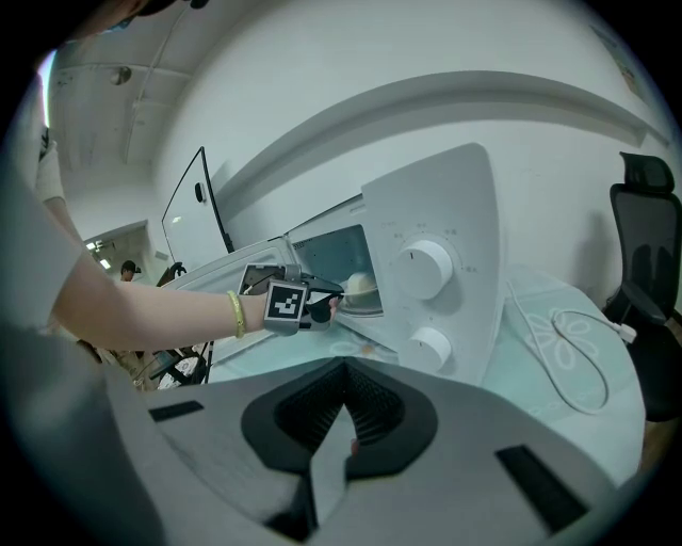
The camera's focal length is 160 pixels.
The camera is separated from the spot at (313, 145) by 70.3 cm.
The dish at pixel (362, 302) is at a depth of 35.7 cm.
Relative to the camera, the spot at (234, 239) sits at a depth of 115.6 cm.
